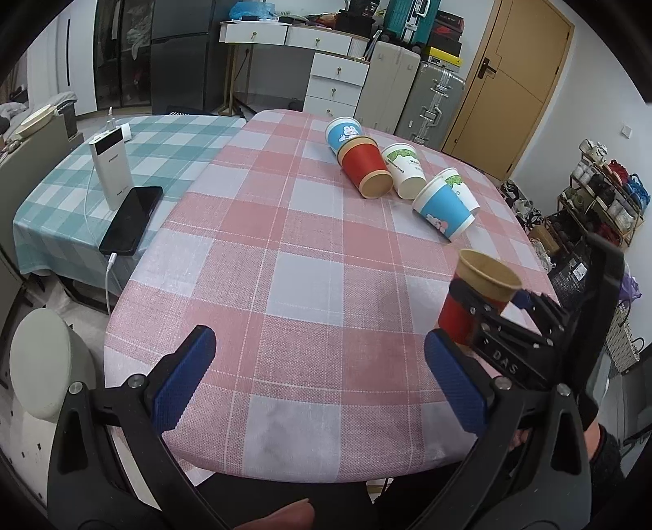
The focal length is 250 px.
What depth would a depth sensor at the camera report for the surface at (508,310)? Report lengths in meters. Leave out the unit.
0.285
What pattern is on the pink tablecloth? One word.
Checkered
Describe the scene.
Paper cups sit together near the far side of a cloth-covered table, and a gripper holds another cup on the right. A second table with a phone and a white device stands to the left. Suitcases, a desk, a door and a shoe rack are in the background.
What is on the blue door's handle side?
The door is tan, not blue.
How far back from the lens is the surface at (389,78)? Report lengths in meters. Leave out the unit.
1.235
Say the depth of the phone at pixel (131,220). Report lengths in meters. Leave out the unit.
0.339
